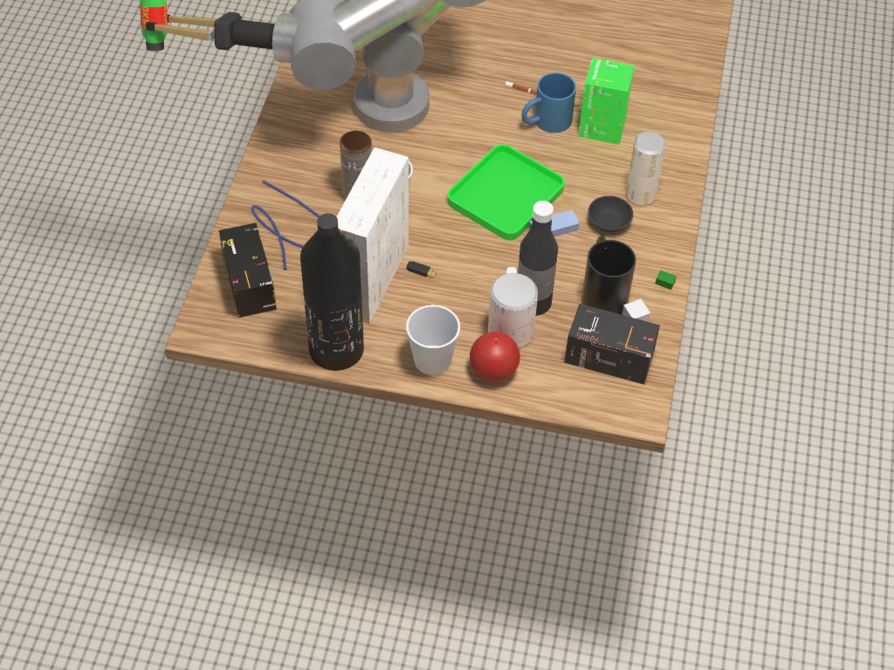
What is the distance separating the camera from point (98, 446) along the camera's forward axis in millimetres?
3129

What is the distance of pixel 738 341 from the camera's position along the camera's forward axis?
3.319 meters

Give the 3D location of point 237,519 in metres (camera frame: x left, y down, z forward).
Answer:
(0.420, 0.371, 3.033)

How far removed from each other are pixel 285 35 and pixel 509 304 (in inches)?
22.35

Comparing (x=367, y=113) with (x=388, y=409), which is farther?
(x=388, y=409)

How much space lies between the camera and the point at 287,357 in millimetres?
2400

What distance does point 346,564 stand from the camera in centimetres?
297.7

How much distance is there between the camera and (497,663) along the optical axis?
9.381 feet

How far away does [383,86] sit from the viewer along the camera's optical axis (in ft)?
8.671

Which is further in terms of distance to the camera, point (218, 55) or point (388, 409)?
point (218, 55)

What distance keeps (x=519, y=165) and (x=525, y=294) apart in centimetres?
38.6

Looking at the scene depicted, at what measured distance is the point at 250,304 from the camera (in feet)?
7.956

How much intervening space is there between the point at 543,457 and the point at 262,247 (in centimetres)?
93.9

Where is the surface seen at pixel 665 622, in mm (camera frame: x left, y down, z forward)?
(-422, 556, 2916)

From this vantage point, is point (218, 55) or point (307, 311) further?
point (218, 55)

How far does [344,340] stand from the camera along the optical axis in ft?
7.633

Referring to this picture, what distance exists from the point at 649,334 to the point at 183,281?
54.62 inches
